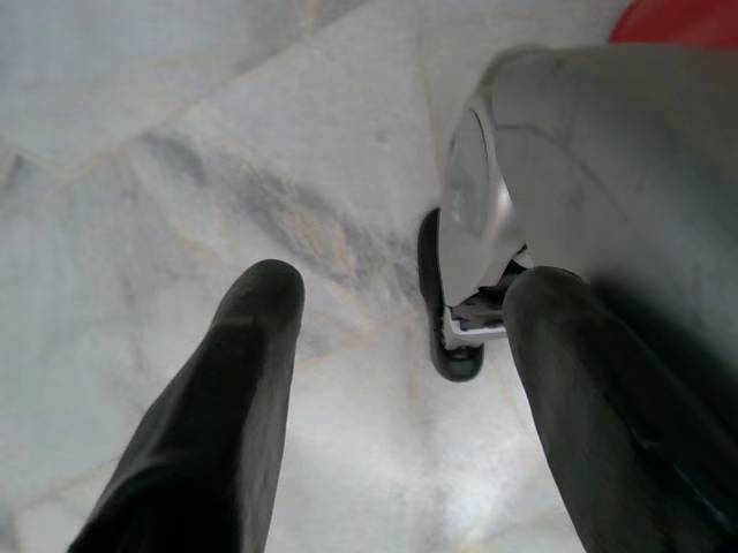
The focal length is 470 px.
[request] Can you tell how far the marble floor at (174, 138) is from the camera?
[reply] 539 mm
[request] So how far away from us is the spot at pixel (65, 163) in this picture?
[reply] 551 mm
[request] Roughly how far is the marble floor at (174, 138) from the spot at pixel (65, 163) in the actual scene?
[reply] 137 mm
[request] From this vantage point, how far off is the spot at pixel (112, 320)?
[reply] 577 mm
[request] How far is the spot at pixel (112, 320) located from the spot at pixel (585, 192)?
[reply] 605 mm
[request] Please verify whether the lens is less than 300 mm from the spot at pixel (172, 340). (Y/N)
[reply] N
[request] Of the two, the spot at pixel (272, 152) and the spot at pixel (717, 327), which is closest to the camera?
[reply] The spot at pixel (717, 327)
